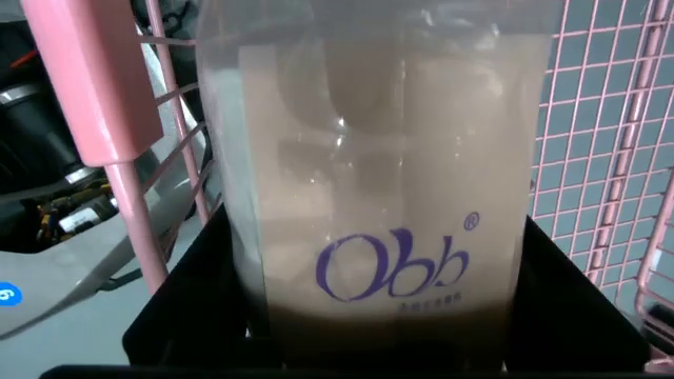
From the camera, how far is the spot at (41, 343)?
73.1 centimetres
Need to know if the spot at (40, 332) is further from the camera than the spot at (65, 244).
yes
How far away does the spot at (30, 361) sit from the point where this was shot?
73.3 centimetres
